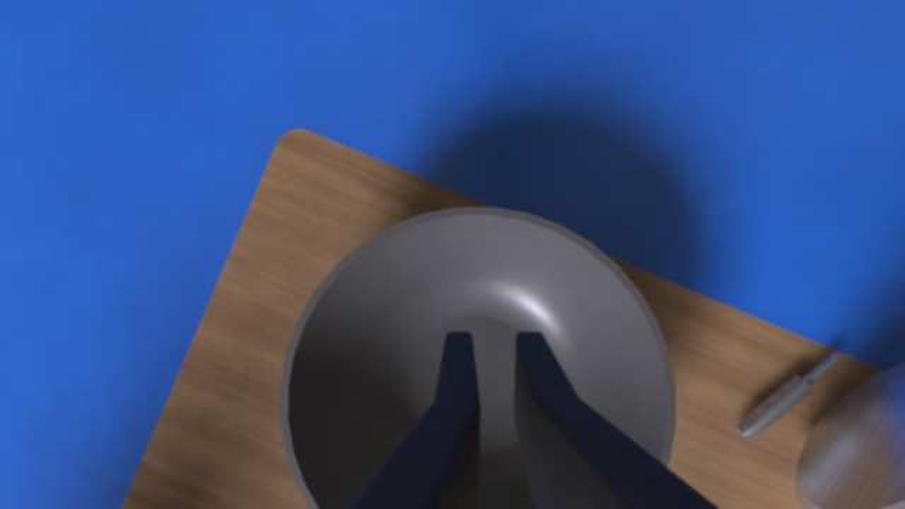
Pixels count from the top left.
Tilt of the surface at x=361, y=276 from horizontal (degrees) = 64
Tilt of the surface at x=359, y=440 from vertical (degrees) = 44
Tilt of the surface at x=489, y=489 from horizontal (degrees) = 37
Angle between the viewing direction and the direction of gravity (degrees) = 3
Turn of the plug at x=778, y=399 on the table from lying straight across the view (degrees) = 40
